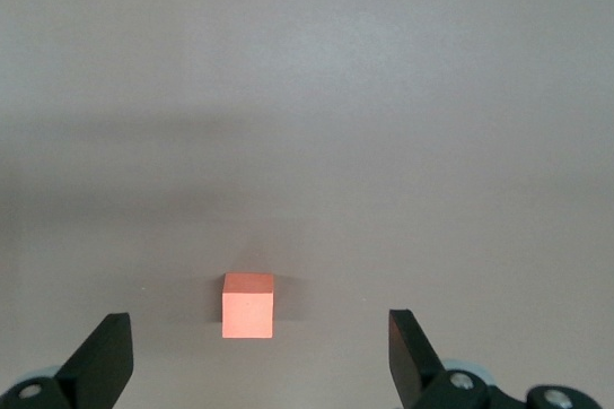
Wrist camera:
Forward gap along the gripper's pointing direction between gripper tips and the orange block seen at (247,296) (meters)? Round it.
0.35
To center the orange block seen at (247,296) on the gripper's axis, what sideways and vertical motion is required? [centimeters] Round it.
4 left, 15 down
